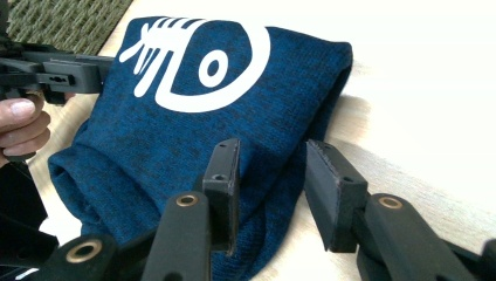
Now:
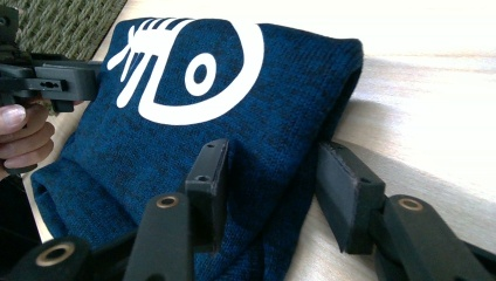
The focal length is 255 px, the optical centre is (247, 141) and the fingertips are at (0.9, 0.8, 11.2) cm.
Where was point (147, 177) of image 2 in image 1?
[162, 158]
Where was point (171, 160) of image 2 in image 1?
[184, 144]
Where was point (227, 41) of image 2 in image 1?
[238, 40]
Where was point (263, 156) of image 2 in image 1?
[266, 136]
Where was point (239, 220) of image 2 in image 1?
[245, 192]
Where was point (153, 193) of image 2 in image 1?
[168, 172]
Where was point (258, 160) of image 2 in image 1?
[262, 139]
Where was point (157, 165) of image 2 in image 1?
[171, 148]
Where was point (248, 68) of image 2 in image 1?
[256, 63]
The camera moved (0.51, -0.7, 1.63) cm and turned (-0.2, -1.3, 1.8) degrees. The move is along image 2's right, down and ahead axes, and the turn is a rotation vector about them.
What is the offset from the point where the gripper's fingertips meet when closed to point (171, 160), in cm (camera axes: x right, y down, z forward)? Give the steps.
Same point in image 1: (184, 144)
Lens distortion: small, but the shift is too small to rely on once the turn is undone
Estimated depth ~ 14.0 cm
Right of the camera = (x - centre x) * depth / focal length = (171 - 247) * 14.0 / 255 = -4.2 cm
Down from the camera = (y - centre y) * depth / focal length = (160 - 141) * 14.0 / 255 = 1.0 cm
From the fingertips = (right, down, depth) - fingertips = (-4.2, 1.0, 14.0) - (0.9, 0.8, 11.2) = (-5.1, 0.2, 2.8) cm
If I closed now, would that point be between the fingertips? no
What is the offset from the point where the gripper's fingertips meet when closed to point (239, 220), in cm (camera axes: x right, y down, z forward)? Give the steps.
Same point in image 1: (245, 192)
Lens distortion: small
Without the rotation = (245, 192) rotated by (0.2, 1.3, -1.8) degrees = (252, 191)
Parallax in y = 191 - 220 = -29 px
Pixels from centre = 191 - 141 = 50 px
Depth = (focal length * move down - pixels from centre * move ahead) / parallax = (255 * (-0.7) - 50 * 1.63) / (-29) = (-178.5 - 81.5) / (-29) = -260 / (-29) = 9.0 cm
Right of the camera = (x - centre x) * depth / focal length = (239 - 247) * 9.0 / 255 = -0.3 cm
Down from the camera = (y - centre y) * depth / focal length = (220 - 141) * 9.0 / 255 = 2.8 cm
From the fingertips = (right, down, depth) - fingertips = (-0.3, 2.8, 9.0) - (0.9, 0.8, 11.2) = (-1.2, 2.0, -2.2) cm
If I closed now, would that point be between the fingertips? maybe
